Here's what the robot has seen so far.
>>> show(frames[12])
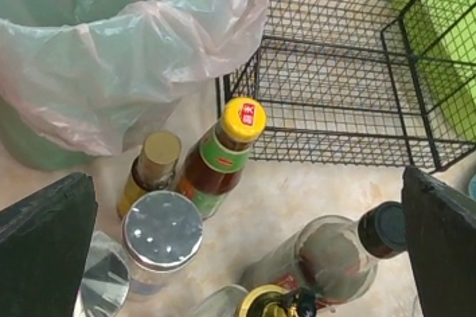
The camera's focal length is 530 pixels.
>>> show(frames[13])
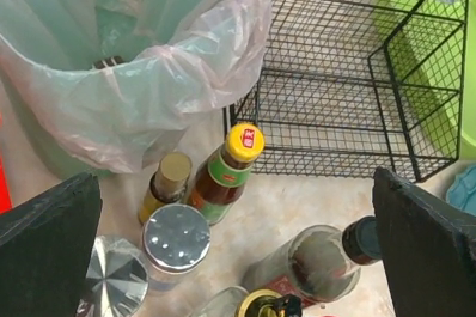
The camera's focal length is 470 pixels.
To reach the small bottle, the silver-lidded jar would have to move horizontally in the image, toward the right.
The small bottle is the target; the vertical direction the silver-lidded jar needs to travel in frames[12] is up.
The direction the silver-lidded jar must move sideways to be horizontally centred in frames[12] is right.
